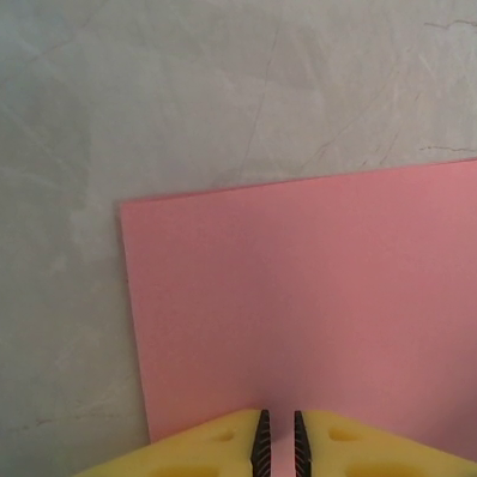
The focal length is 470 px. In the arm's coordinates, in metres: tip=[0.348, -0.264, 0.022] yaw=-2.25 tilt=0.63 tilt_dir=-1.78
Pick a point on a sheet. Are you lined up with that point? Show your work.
Sheet: at (320, 302)
Spot straight below the gripper: (276, 429)
Gap right in the picture: about 0.010 m
Gap up in the picture: about 0.025 m
Picture right, in the arm's axes = (cos(yaw), sin(yaw)) = (cos(-2.25), sin(-2.25)) = (-0.628, -0.778)
Picture up, in the arm's axes = (-sin(yaw), cos(yaw)) = (0.778, -0.628)
Move = gap right * picture right + gap up * picture up = 0.010 * (-0.628, -0.778) + 0.025 * (0.778, -0.628) = (0.013, -0.023) m
Target = tip + move = (0.348, -0.264) + (0.013, -0.023) = (0.361, -0.287) m
Distance to move = sqrt(0.013^2 + (-0.023)^2) = 0.026 m
Lined up (within 0.02 m)? 0.026 >= 0.02, so no
